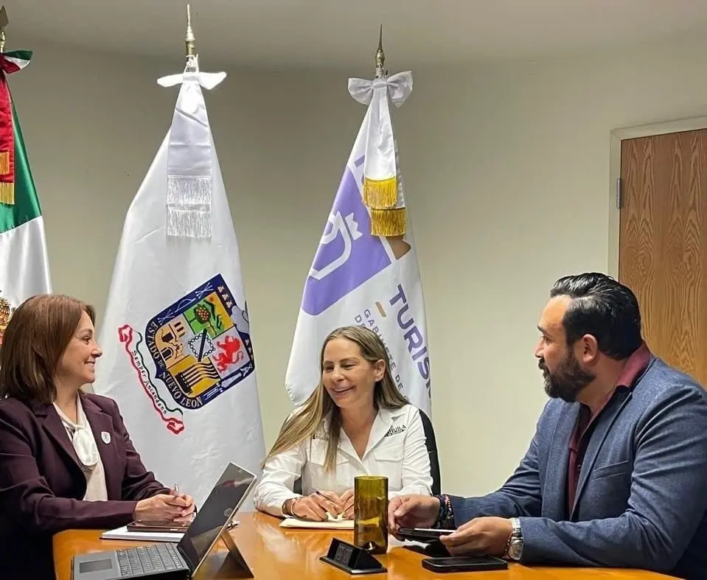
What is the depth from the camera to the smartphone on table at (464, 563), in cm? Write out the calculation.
Edges: (422, 565), (508, 563)
True size across the view: about 16.7 cm
Apparent size = sqrt((508 - 422)^2 + (565 - 563)^2) = 86 px
Focal length: about 830 px
Distance = focal length * true size / apparent size = 830 * 16.7 / 86 = 161.2 cm
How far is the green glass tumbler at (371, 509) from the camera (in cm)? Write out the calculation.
Edges: (372, 475), (371, 552)
True size across the view: about 16.0 cm
Apparent size = sqrt((372 - 371)^2 + (552 - 475)^2) = 77 px
Distance = focal length * true size / apparent size = 830 * 16.0 / 77 = 172.5 cm
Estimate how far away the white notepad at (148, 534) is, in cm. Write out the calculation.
Edges: (101, 533), (184, 534)
True size across the view: about 18.9 cm
Apparent size = sqrt((184 - 101)^2 + (534 - 533)^2) = 83 px
Distance = focal length * true size / apparent size = 830 * 18.9 / 83 = 189.0 cm
